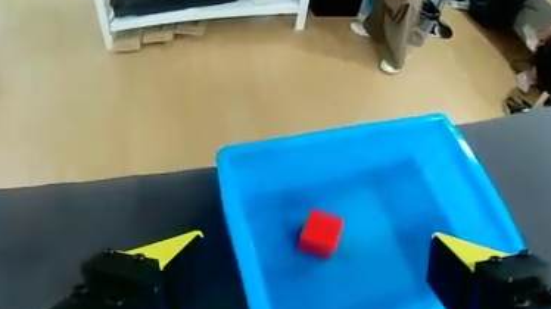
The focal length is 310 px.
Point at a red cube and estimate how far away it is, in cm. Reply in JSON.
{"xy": [320, 233], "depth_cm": 23.4}
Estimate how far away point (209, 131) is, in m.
1.19
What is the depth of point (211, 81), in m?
1.36
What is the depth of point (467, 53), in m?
2.01
